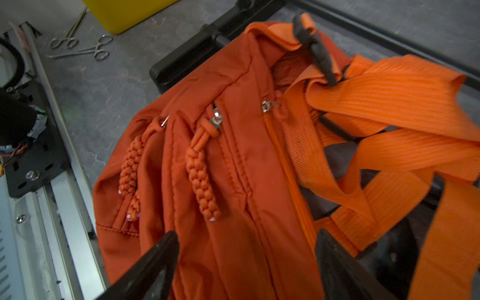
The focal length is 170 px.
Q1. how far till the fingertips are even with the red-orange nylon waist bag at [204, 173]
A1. ~0.041 meters

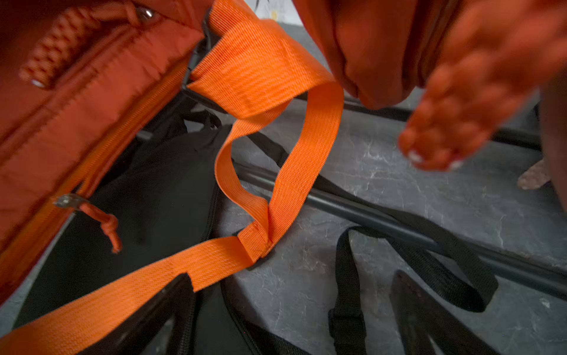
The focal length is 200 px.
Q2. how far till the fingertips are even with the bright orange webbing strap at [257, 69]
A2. ~0.070 meters

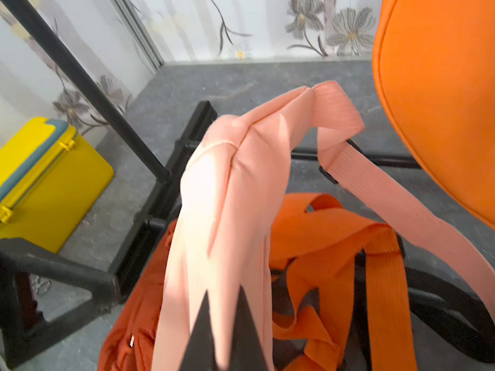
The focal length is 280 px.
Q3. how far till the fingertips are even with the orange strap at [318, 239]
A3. ~0.155 meters

